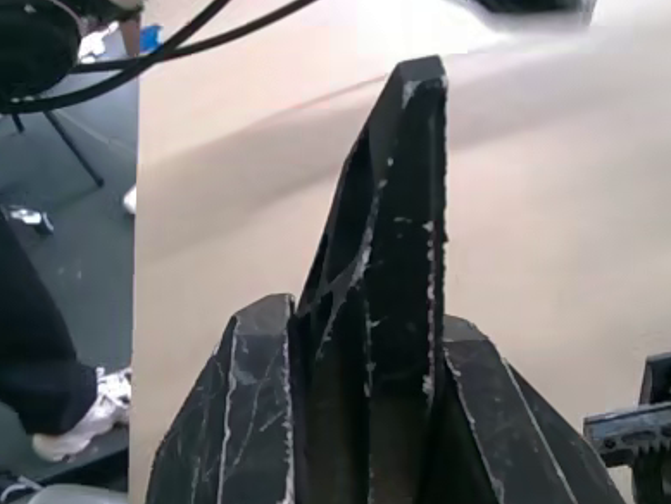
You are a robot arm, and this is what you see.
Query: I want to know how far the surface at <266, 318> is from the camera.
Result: 7.7 centimetres
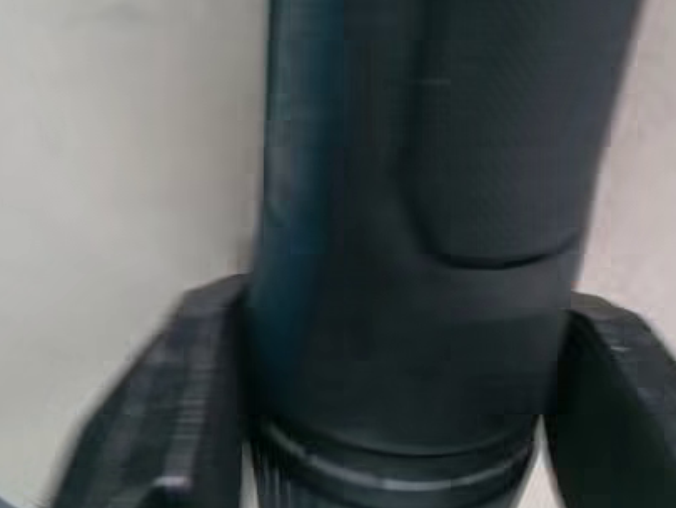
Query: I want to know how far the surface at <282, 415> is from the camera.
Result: 7.4 centimetres
